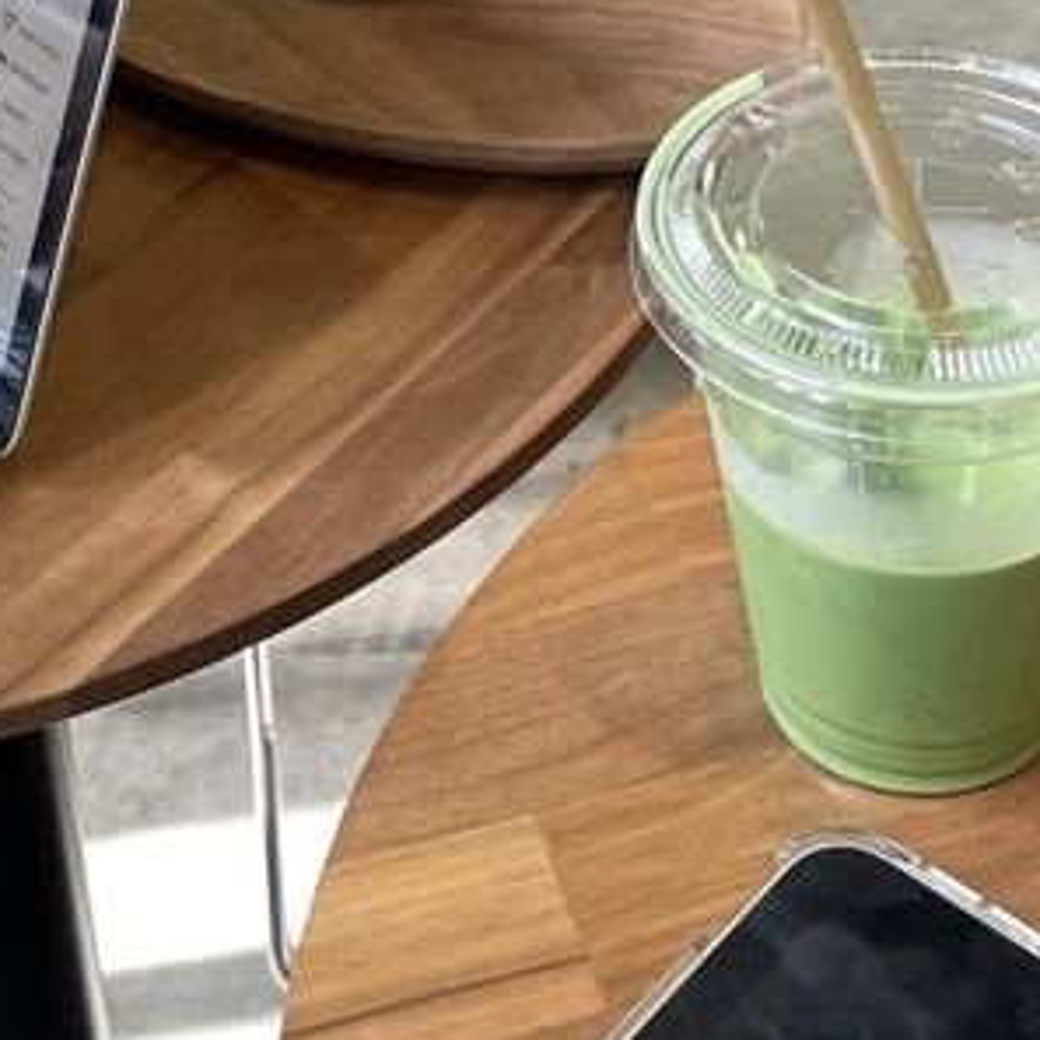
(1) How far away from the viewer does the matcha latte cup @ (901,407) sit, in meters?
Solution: 0.846m
